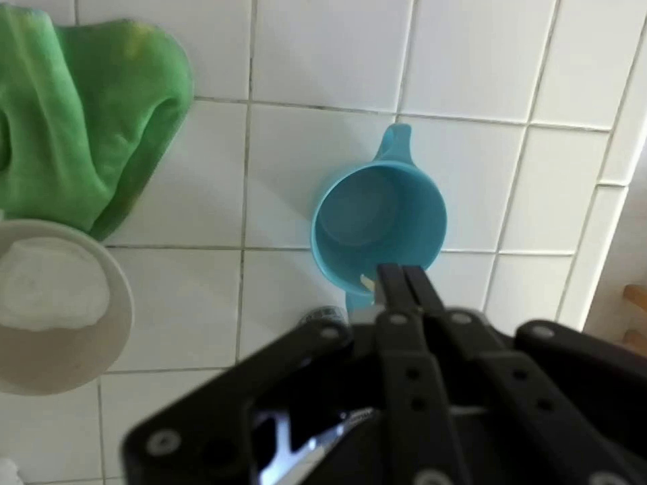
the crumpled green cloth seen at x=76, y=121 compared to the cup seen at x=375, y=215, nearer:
crumpled green cloth
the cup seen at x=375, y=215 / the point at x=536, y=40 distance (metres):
0.178
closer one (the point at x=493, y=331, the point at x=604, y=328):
point at x=493, y=331
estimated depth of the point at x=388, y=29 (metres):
0.351
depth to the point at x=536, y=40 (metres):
0.377
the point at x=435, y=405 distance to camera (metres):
0.089
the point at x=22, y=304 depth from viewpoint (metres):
0.349
